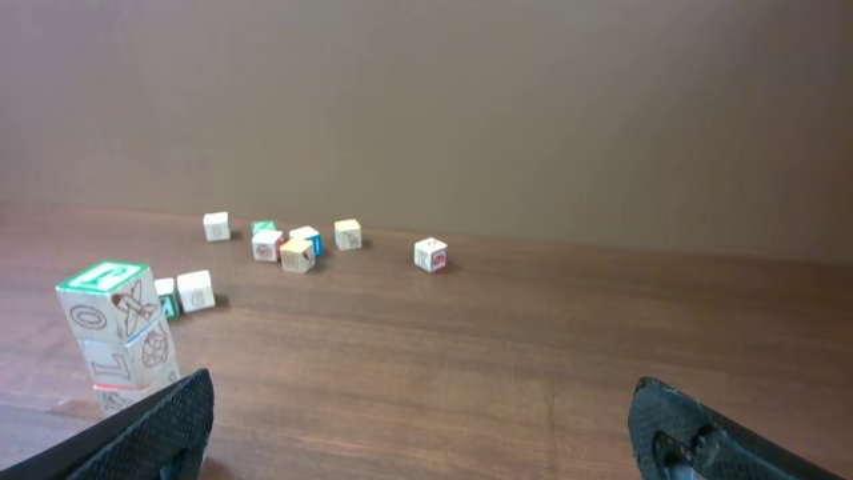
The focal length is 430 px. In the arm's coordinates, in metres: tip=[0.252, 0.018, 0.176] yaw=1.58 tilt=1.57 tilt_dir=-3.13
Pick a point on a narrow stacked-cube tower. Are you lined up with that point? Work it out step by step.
Narrow stacked-cube tower: pixel (108, 295)
Where the gripper would land if lowered straight down: below the image
Error right in the image: about -0.151 m
Error up in the image: about 0.104 m
Image right, in the arm's axes = (cos(yaw), sin(yaw)) = (cos(1.58), sin(1.58)) = (-0.009, 1.000)
Image up, in the arm's axes = (-sin(yaw), cos(yaw)) = (-1.000, -0.009)
Move = error right * image right + error up * image up = -0.151 * (-0.009, 1.000) + 0.104 * (-1.000, -0.009) = (-0.103, -0.152) m
New position = tip + move = (0.252, 0.018) + (-0.103, -0.152) = (0.149, -0.134) m
Length of the move = sqrt((-0.103)^2 + (-0.152)^2) = 0.184 m
Lined up (within 0.02 m)? 0.184 >= 0.02, so no
